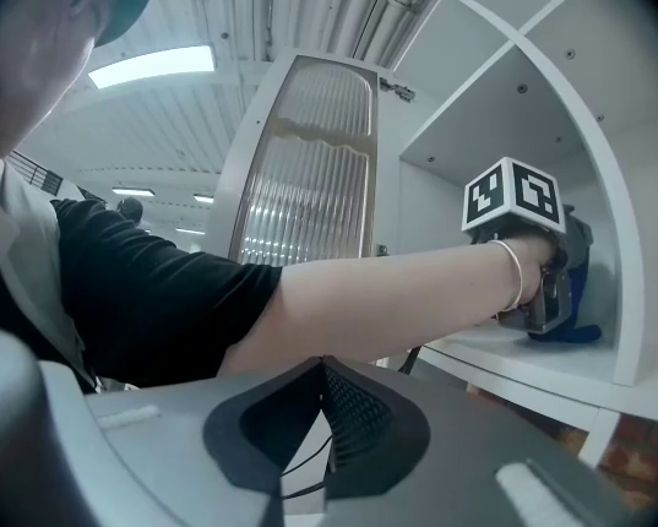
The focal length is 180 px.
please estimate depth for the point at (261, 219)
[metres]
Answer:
0.268m
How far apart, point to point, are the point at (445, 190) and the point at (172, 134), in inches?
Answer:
122.3in
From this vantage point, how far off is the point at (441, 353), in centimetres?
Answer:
18.1cm
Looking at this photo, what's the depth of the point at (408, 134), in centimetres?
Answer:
33.8cm
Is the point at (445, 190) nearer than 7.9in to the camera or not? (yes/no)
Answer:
no
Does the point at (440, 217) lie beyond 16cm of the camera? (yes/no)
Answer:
yes
